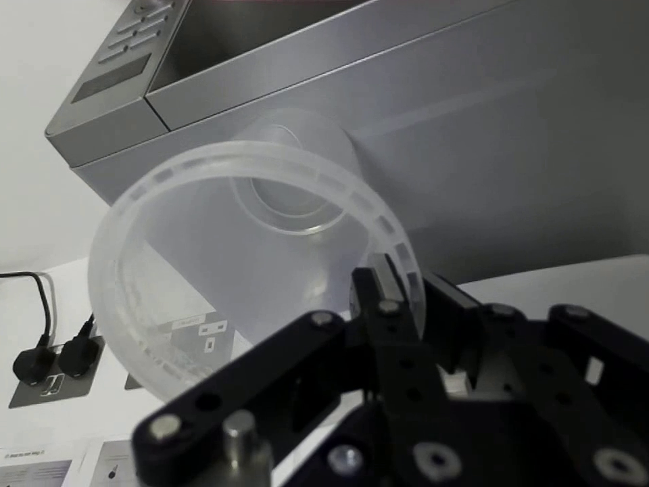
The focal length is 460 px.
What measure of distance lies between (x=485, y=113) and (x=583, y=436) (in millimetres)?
196

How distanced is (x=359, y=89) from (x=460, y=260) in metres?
0.15

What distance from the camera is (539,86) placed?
23.3 centimetres

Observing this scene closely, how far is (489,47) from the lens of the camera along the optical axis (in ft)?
0.72

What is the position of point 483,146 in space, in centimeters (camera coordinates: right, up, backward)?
(8.6, 5.3, -26.0)

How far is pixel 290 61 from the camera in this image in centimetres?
22.3

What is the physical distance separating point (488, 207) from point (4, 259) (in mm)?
794

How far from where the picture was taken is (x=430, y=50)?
219 mm

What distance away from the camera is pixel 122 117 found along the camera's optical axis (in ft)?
0.81

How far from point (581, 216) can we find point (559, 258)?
42mm

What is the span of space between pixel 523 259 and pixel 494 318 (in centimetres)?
22.4

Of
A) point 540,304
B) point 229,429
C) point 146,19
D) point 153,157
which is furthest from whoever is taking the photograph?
point 146,19

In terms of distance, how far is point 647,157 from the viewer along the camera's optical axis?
0.27m

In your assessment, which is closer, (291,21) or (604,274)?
(291,21)

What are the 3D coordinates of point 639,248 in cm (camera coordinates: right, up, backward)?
(20.9, -0.3, -32.4)

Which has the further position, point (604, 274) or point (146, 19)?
point (146, 19)

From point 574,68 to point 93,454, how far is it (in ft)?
1.86

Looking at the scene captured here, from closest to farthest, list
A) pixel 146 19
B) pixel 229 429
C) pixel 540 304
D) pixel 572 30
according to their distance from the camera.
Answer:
pixel 229 429, pixel 572 30, pixel 540 304, pixel 146 19

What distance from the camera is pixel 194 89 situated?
9.23 inches

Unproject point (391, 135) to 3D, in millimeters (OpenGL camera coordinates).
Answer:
(36, 58, -254)

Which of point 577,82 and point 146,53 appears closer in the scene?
point 577,82

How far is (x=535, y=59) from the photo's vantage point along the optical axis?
0.22 m

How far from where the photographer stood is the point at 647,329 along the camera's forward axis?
0.26 metres
